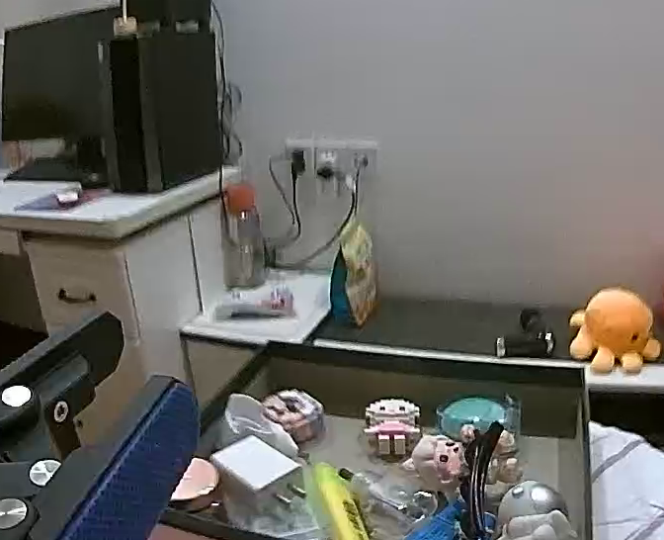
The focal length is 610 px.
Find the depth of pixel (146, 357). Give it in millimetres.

about 1254 mm

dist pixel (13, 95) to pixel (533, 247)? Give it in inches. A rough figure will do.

about 62 in

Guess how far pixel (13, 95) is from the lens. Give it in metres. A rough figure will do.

about 1.64 m

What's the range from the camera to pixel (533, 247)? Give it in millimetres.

about 1410 mm

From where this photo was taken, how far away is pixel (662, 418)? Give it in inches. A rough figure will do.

about 41 in

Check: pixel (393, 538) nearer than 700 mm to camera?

yep

